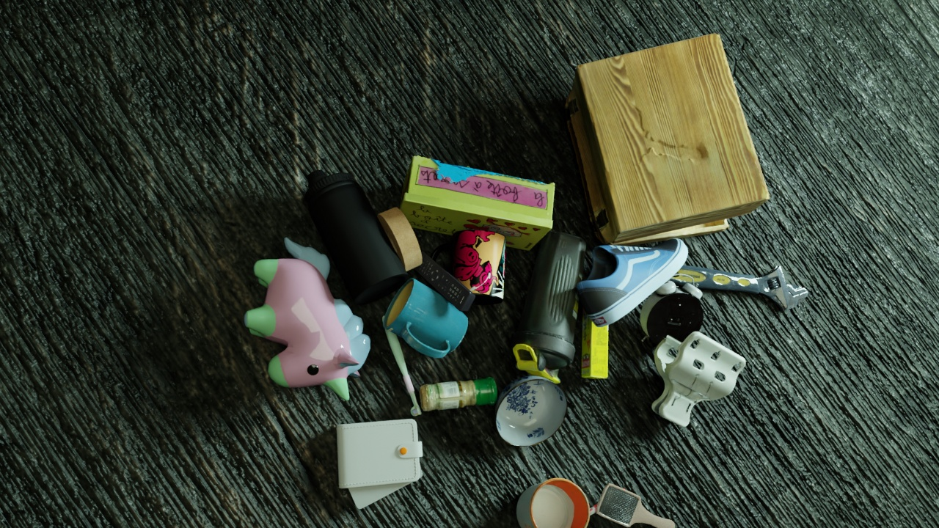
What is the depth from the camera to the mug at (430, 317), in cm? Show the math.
Edges: (392, 298), (459, 345)
Physical size across the line of sight: about 11.7 cm
Size in the image = sqrt((459 - 392)^2 + (345 - 298)^2) = 82 px
Focal length: about 670 px
Distance from the camera = focal length * physical size / size in the image = 670 * 11.7 / 82 = 95.6 cm
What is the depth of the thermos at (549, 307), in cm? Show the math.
Edges: (574, 235), (536, 375)
Physical size across the line of sight: about 22.1 cm
Size in the image = sqrt((574 - 536)^2 + (375 - 235)^2) = 145 px
Distance from the camera = focal length * physical size / size in the image = 670 * 22.1 / 145 = 102.1 cm
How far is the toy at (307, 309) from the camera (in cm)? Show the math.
Edges: (265, 259), (343, 400)
Physical size across the line of sight: about 22.5 cm
Size in the image = sqrt((343 - 265)^2 + (400 - 259)^2) = 161 px
Distance from the camera = focal length * physical size / size in the image = 670 * 22.5 / 161 = 93.6 cm
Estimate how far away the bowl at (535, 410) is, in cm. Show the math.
Edges: (496, 410), (566, 410)
Physical size across the line of sight: about 10.4 cm
Size in the image = 566 - 496 = 70 px
Distance from the camera = focal length * physical size / size in the image = 670 * 10.4 / 70 = 99.5 cm
